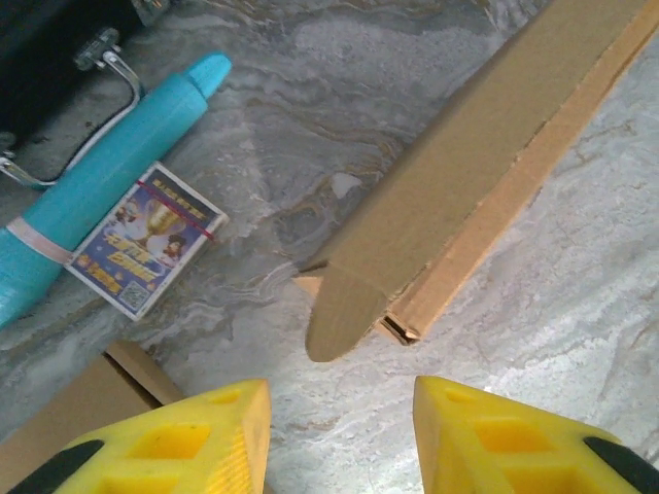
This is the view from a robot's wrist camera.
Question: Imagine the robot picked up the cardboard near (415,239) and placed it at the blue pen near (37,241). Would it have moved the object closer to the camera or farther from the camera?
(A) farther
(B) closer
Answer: (A) farther

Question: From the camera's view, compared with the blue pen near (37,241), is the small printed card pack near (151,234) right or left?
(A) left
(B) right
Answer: (B) right

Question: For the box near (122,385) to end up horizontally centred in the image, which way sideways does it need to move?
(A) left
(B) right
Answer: (B) right

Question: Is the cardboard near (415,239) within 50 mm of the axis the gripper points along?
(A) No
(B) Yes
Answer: (B) Yes

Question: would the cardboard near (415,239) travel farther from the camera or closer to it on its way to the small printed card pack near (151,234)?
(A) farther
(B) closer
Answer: (A) farther

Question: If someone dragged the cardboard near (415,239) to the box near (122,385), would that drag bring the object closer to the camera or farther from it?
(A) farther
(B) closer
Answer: (A) farther

